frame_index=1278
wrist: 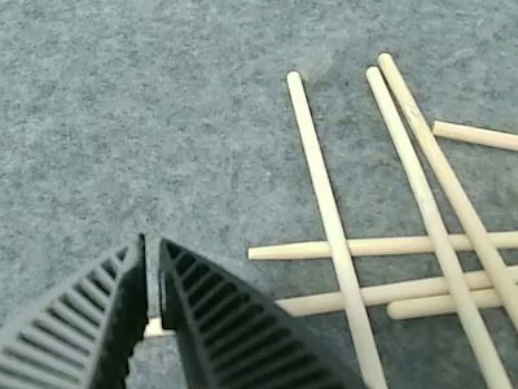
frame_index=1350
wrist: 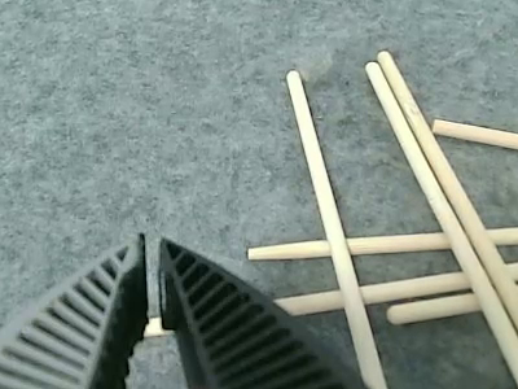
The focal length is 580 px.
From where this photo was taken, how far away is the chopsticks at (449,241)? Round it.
approx. 7in
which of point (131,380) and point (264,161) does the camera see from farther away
point (264,161)
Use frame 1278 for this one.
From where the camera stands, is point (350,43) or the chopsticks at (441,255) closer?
the chopsticks at (441,255)
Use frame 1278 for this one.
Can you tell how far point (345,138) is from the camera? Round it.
approx. 8in
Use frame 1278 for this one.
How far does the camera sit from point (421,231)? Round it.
approx. 8in
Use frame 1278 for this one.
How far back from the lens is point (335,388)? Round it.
approx. 4in
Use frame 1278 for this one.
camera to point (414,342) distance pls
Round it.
approx. 7in
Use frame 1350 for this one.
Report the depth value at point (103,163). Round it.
approx. 8in
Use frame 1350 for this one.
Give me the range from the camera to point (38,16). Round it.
approx. 10in
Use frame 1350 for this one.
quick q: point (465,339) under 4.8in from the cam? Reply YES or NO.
NO
